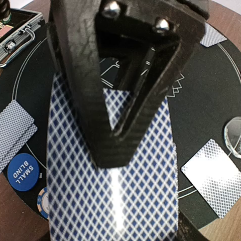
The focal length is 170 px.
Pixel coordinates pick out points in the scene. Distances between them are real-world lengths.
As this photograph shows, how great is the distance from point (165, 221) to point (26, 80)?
27.6cm

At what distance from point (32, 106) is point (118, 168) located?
0.664 feet

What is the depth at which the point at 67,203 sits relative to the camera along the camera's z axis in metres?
0.060

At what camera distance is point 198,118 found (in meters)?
0.210

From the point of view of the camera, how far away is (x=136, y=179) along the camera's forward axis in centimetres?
7.0

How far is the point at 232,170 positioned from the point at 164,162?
164 mm

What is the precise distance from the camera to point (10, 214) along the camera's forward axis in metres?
0.159

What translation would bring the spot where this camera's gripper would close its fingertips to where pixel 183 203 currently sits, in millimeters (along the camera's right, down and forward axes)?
(68, 37, 74)

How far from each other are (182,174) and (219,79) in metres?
0.169

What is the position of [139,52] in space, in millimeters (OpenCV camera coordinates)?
(12, -43, 101)

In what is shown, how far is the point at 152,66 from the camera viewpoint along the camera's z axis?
0.072m

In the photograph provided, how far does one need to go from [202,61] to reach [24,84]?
0.989 ft

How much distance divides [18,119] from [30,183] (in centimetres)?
9.5

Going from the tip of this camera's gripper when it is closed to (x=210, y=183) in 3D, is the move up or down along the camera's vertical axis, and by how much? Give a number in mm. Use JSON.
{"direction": "down", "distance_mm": 19}

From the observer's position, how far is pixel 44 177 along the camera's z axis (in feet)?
0.589

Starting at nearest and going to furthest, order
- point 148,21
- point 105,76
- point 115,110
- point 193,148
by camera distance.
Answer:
point 148,21 < point 115,110 < point 193,148 < point 105,76

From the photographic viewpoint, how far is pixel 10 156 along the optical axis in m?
0.187

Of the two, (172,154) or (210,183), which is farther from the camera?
(210,183)

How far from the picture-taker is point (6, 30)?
287mm

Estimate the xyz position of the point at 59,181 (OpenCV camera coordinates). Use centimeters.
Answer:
(-2.4, 2.4, 6.2)

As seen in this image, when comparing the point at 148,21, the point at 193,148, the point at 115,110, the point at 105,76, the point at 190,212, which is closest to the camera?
the point at 148,21

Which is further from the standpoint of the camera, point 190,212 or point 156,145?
point 190,212

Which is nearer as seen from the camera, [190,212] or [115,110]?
[115,110]

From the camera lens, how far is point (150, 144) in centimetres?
7.6

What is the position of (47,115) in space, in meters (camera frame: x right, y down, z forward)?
(-0.099, -0.008, 0.216)

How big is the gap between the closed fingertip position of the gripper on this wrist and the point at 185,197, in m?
0.109

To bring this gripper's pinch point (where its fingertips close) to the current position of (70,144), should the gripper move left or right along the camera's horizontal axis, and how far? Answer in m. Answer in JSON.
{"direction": "left", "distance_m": 0.023}
